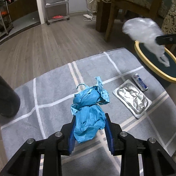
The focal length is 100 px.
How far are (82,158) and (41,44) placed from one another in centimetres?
94.4

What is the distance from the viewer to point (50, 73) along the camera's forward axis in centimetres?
26.5

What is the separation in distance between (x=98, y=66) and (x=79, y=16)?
57.18 inches

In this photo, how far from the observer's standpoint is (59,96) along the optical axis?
23.0 cm

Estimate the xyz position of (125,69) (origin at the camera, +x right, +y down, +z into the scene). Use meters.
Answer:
(0.119, -0.060, 0.281)

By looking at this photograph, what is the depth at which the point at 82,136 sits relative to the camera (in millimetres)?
83

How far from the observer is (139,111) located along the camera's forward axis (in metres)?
0.207

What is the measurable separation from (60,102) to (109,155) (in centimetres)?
16.3

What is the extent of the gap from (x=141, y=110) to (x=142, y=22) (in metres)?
0.203

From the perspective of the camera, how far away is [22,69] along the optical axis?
1.972 ft

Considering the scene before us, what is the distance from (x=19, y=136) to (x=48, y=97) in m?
0.131

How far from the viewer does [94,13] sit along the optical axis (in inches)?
49.39

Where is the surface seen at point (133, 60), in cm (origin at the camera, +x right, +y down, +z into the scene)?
(16.1, -9.9, 30.4)

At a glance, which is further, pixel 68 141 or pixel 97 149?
pixel 97 149

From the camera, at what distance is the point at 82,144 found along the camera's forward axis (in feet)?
0.566

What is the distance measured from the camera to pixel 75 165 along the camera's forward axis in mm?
145

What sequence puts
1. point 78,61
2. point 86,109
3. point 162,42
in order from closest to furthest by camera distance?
point 86,109, point 162,42, point 78,61

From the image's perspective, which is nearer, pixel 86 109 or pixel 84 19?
pixel 86 109

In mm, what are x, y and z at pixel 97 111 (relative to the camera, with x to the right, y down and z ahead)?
(10, 25, 100)

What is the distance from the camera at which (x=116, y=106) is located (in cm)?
21.8

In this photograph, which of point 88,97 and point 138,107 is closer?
point 88,97

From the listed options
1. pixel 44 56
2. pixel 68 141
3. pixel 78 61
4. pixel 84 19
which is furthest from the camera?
pixel 84 19

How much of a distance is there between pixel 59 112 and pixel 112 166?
0.561ft
